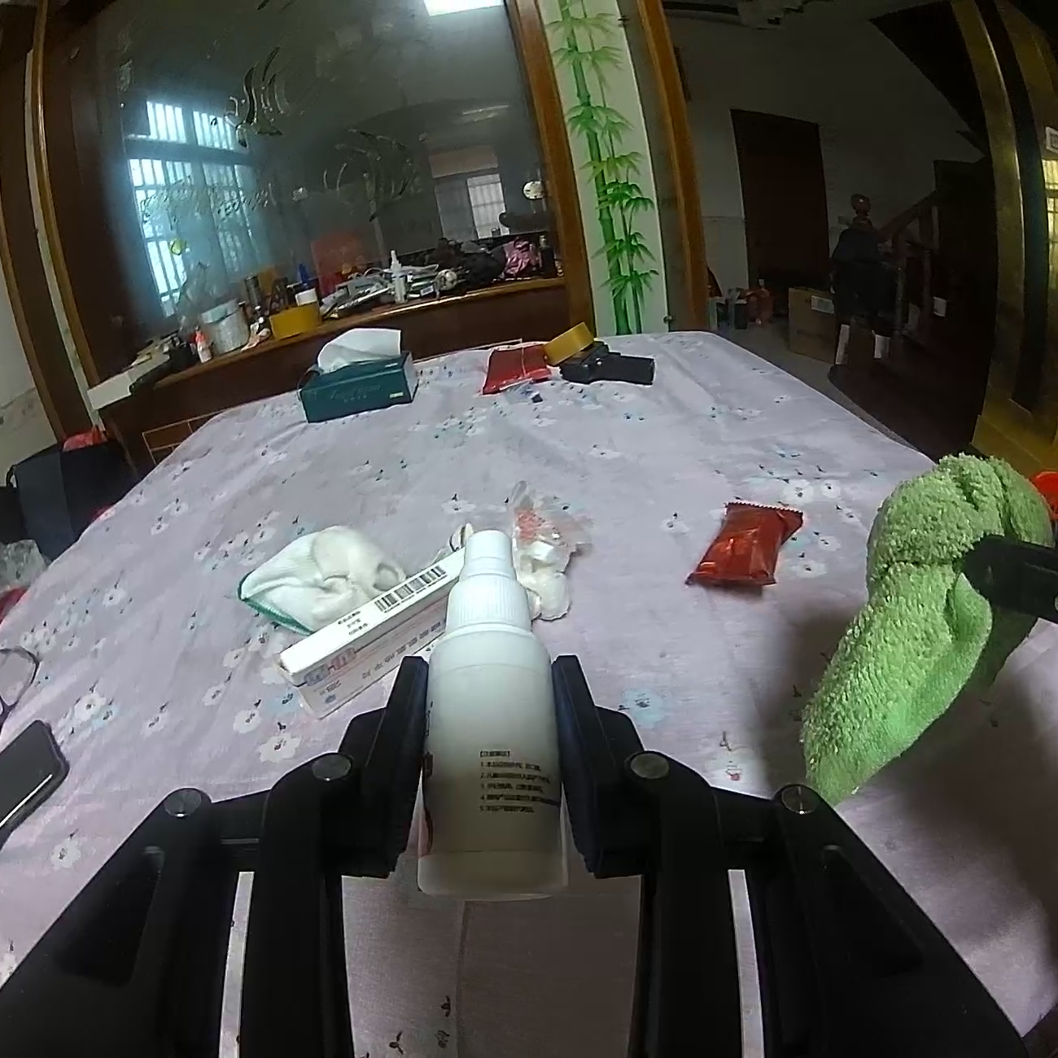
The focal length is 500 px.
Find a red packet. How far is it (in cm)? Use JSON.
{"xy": [745, 553], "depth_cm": 23.6}
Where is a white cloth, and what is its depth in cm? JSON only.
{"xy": [324, 574], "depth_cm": 23.9}
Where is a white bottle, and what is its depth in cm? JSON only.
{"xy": [491, 780], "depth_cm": 8.6}
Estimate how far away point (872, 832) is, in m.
0.122
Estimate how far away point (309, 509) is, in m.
0.412
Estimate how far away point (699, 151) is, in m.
3.081
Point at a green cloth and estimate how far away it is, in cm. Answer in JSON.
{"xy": [902, 659], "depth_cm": 9.5}
